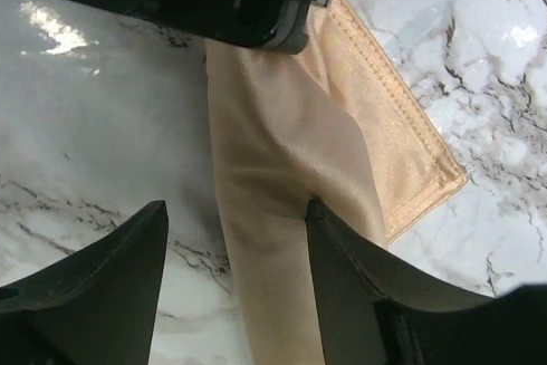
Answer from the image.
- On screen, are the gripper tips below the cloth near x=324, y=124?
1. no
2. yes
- 2
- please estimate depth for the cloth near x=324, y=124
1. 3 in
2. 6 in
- 2
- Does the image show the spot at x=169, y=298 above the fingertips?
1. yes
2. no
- 2
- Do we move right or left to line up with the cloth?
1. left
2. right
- 2
